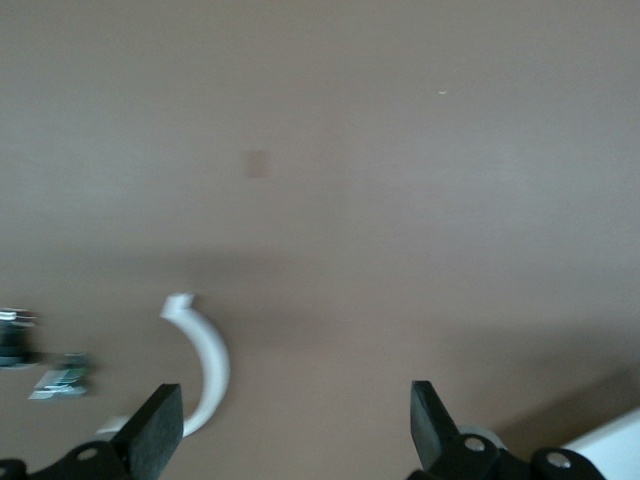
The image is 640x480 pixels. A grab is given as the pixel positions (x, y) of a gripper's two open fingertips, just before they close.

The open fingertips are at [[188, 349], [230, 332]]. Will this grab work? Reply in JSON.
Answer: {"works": true}

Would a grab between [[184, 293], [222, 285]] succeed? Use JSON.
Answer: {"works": false, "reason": "finger_hits_object"}

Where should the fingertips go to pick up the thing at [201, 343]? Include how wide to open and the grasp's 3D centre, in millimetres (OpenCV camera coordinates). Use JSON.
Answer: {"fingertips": [[195, 362], [233, 358]], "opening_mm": 45, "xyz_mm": [-125, 134, 446]}

